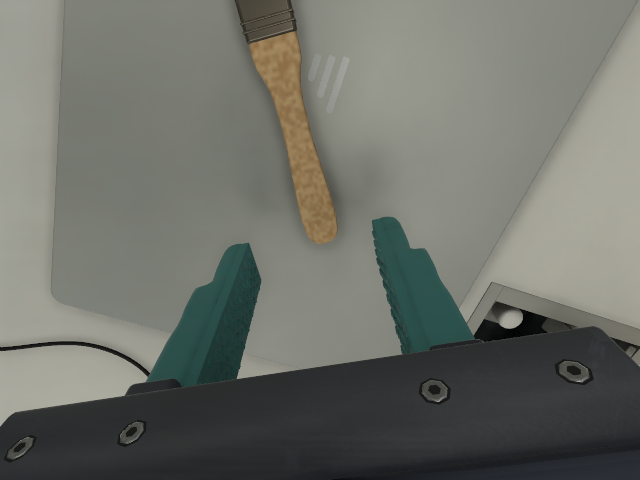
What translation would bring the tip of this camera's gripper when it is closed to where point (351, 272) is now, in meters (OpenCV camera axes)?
(0.021, 0.014, 0.060)

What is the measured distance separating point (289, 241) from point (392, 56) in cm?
10.7

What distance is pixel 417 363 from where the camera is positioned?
6.1 centimetres

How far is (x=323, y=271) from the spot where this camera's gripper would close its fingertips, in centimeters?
6.2

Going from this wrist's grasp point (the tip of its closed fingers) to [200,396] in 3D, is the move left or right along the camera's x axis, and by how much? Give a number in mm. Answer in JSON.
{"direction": "left", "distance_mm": 19}

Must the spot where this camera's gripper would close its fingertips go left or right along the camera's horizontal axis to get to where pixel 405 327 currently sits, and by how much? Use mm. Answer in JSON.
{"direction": "right", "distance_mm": 23}

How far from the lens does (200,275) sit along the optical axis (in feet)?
0.706

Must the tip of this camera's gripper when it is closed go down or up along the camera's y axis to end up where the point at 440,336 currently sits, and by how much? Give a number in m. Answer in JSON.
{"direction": "down", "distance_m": 0.017}

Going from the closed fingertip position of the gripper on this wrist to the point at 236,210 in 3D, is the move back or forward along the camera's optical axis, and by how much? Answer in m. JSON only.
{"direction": "forward", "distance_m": 0.046}

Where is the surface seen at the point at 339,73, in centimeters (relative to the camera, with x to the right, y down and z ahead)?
(0.9, -7.9, 17.1)

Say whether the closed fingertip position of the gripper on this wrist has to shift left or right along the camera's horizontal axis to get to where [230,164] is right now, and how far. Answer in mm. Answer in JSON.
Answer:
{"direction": "left", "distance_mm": 45}

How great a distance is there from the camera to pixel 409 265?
0.109 metres

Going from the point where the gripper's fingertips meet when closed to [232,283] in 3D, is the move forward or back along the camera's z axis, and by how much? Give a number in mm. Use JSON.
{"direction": "back", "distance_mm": 30}

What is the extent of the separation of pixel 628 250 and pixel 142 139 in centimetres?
29.3

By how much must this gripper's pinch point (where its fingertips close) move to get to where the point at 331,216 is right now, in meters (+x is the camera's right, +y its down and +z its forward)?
(0.009, -0.017, 0.041)

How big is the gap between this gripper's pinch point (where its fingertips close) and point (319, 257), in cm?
5.7

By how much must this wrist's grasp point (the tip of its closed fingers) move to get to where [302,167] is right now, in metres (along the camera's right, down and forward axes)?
(-0.006, -0.042, 0.030)

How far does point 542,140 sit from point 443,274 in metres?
0.087

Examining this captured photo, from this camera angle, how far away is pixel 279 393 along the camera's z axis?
0.062 meters

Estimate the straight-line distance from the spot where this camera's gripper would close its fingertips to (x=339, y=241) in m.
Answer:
0.054
